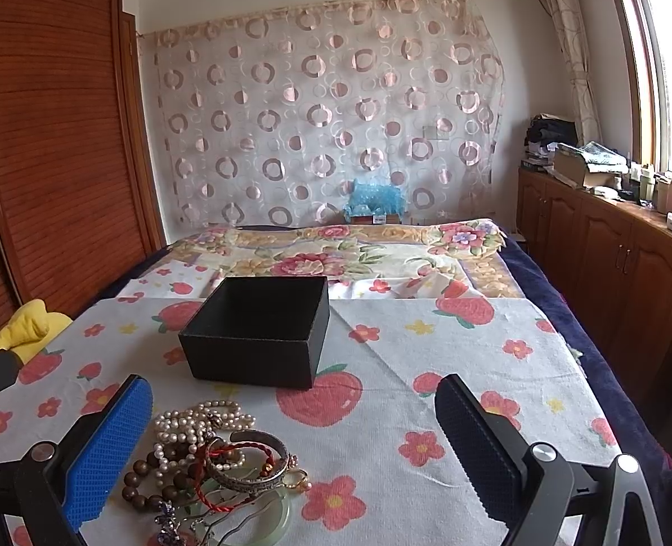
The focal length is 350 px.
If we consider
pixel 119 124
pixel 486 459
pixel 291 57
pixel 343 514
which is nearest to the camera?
pixel 486 459

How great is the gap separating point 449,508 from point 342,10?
7.606 feet

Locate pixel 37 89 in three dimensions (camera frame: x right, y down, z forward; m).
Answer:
(-0.892, -0.590, 0.653)

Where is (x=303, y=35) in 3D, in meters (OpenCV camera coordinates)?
(-0.157, -1.471, 1.772)

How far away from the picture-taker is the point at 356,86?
1.90m

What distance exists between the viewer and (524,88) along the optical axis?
69.99 inches

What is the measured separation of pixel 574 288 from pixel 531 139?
101.2cm

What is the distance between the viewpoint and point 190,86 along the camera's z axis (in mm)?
1915

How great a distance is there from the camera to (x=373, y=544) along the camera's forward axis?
0.17 meters

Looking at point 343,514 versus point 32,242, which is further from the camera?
point 32,242

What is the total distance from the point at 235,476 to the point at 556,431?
266 mm

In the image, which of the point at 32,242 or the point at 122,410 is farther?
the point at 32,242

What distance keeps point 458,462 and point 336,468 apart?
0.306 ft

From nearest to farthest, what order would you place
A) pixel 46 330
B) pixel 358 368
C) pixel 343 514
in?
pixel 343 514 < pixel 358 368 < pixel 46 330

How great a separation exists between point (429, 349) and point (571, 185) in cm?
163.1

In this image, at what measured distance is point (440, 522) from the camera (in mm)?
180

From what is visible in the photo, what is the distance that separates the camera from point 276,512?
0.19 metres

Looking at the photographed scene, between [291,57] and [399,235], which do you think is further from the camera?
[291,57]

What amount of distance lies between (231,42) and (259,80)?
1.121 feet

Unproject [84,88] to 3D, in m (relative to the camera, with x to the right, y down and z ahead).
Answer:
(-0.879, -0.684, 0.870)

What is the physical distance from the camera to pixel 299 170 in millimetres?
2137

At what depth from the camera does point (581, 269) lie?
1371mm

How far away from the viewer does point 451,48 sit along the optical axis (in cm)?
172.3
